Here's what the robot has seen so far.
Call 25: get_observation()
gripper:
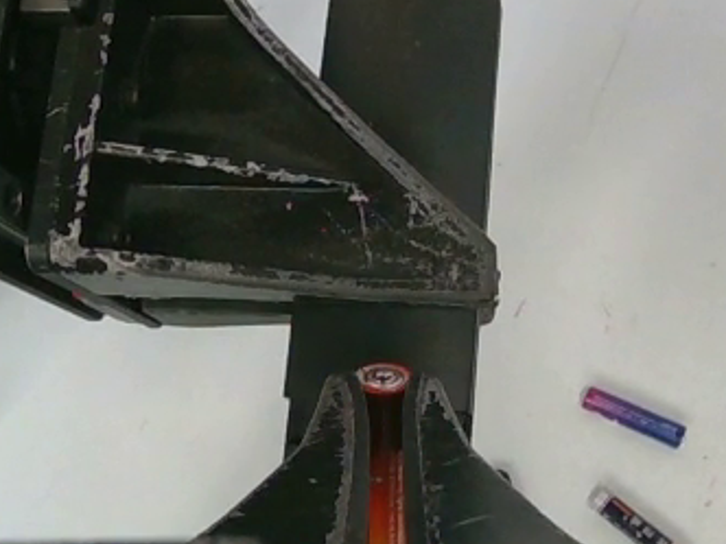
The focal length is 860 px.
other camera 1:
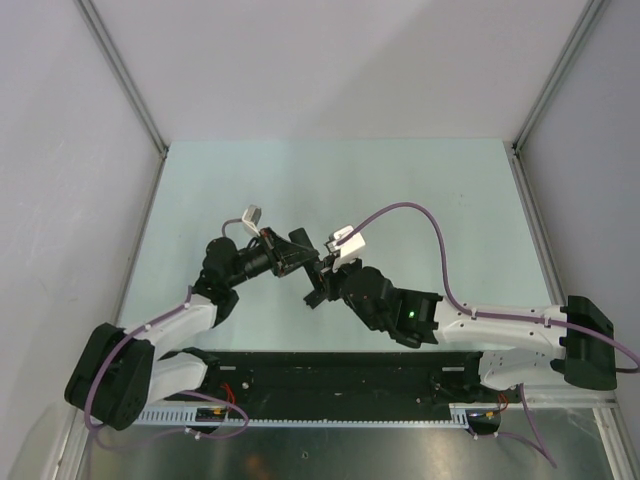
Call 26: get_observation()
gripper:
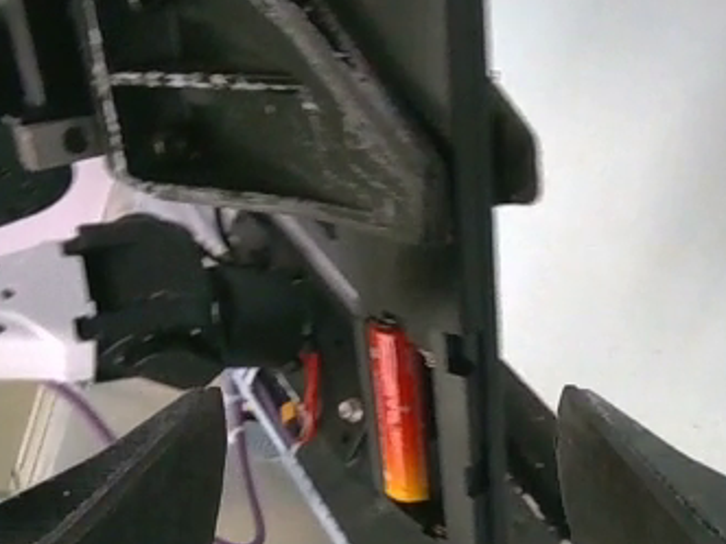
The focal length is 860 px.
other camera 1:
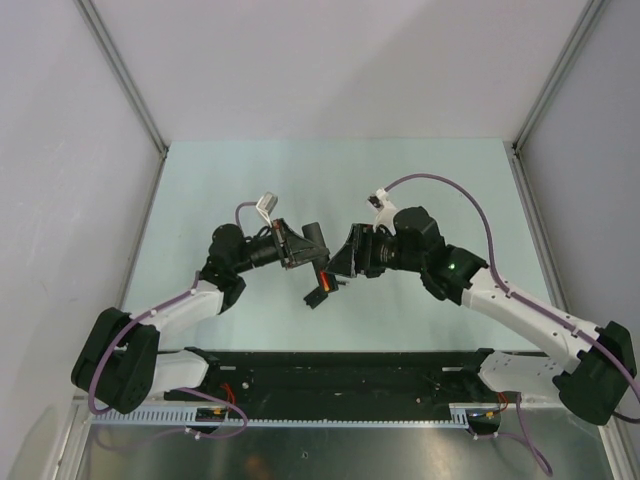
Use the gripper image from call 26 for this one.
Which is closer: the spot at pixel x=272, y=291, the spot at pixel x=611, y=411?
the spot at pixel x=611, y=411
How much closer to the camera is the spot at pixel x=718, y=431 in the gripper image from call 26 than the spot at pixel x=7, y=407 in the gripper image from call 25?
66 mm
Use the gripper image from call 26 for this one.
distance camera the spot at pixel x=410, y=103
around 137 mm
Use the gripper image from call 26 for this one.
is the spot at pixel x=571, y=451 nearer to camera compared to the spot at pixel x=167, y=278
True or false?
true
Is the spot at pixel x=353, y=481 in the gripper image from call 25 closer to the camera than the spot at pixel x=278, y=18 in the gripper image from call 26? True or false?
true
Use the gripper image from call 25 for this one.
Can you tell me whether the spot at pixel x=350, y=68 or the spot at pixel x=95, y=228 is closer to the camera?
the spot at pixel x=95, y=228
